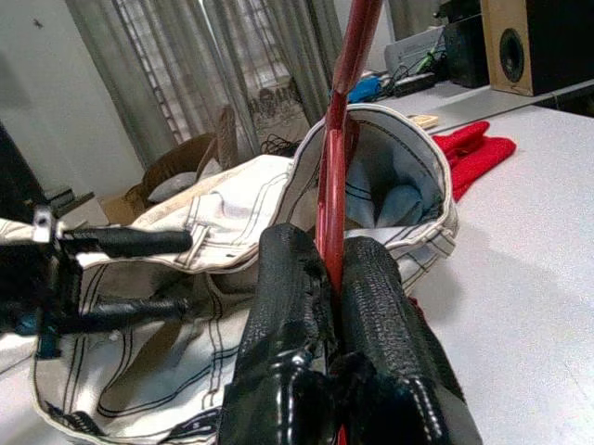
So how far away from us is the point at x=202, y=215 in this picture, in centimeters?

32.8

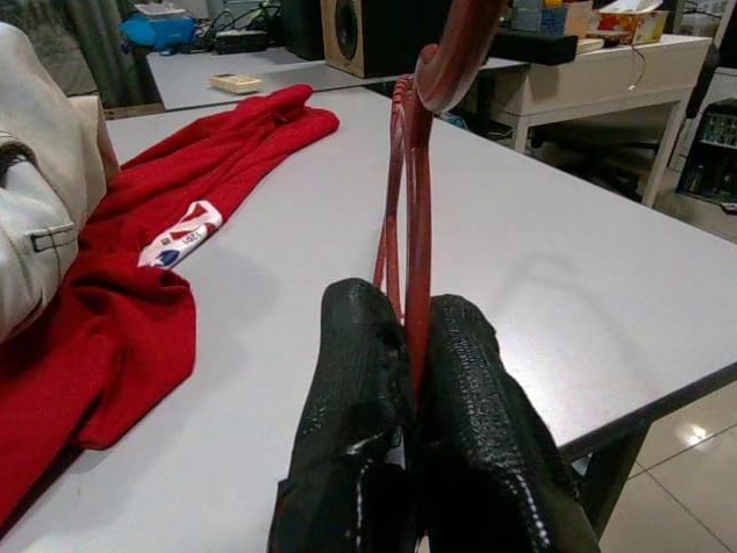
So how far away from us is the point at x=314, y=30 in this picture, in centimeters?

97.7

